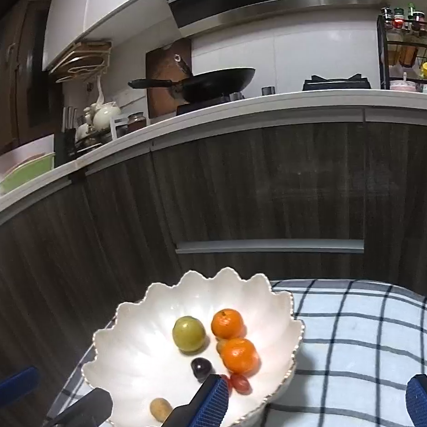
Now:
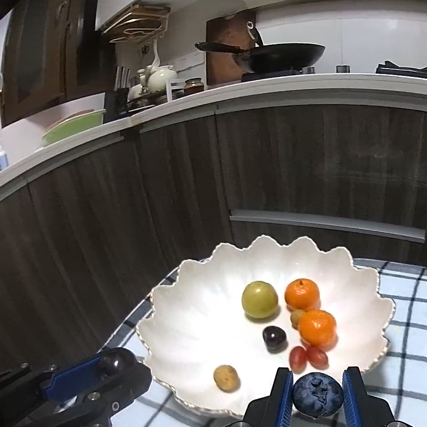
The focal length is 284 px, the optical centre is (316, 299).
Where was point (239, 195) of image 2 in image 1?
[182, 228]
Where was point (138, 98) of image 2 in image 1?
[86, 137]
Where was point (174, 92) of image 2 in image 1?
[118, 129]
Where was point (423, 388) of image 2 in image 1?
[346, 404]
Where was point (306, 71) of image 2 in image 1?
[233, 97]
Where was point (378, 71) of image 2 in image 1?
[304, 87]
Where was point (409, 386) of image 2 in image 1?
[332, 403]
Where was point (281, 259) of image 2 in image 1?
[208, 292]
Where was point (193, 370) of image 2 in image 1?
[132, 405]
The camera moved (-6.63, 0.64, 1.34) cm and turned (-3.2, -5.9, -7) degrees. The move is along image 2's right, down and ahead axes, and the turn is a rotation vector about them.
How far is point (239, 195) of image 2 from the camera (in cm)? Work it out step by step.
Same point in image 1: (182, 228)
Lens distortion: too large to triangulate
Estimated depth ≈ 78.4 cm
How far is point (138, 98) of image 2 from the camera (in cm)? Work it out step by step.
Same point in image 1: (86, 137)
Lens distortion: too large to triangulate
Estimated depth ≈ 95.8 cm
